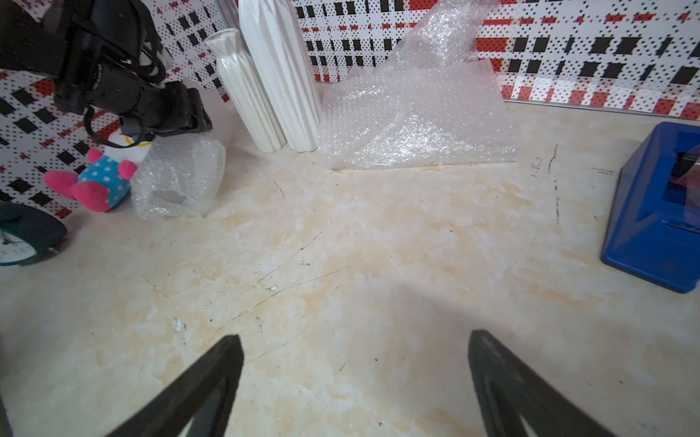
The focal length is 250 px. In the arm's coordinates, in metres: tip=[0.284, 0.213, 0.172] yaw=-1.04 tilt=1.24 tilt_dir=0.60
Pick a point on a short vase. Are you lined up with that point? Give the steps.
Short vase: pixel (243, 86)
Where the gripper would land if lowered vertically: (388, 416)
Gap right in the picture ≈ -0.185 m
Gap up in the picture ≈ 0.375 m
Picture right, in the arm's axes = (cos(yaw), sin(yaw)) = (cos(-1.04), sin(-1.04)) = (0.506, -0.862)
Picture up, in the arm's axes = (-sin(yaw), cos(yaw)) = (0.862, 0.506)
Move = gap right · picture right + gap up · picture up = -0.185 · (0.506, -0.862) + 0.375 · (0.862, 0.506) = (0.230, 0.349) m
New position = tip + move = (0.284, 0.213) + (0.230, 0.349) = (0.514, 0.562) m
Distance to move = √(0.230² + 0.349²) = 0.418 m
Lined up (within 0.02 m)? 0.418 ≥ 0.02, so no
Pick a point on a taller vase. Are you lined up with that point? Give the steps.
Taller vase: pixel (288, 75)
Where the gripper would land if lowered vertically: (388, 416)
Gap right in the picture ≈ -0.103 m
Gap up in the picture ≈ 0.361 m
Picture right, in the arm's axes = (cos(yaw), sin(yaw)) = (cos(-1.04), sin(-1.04)) = (0.506, -0.862)
Picture up, in the arm's axes = (-sin(yaw), cos(yaw)) = (0.862, 0.506)
Move = gap right · picture right + gap up · picture up = -0.103 · (0.506, -0.862) + 0.361 · (0.862, 0.506) = (0.259, 0.271) m
New position = tip + move = (0.284, 0.213) + (0.259, 0.271) = (0.543, 0.484) m
Distance to move = √(0.259² + 0.271²) = 0.375 m
Lined up (within 0.02 m)? 0.375 ≥ 0.02, so no
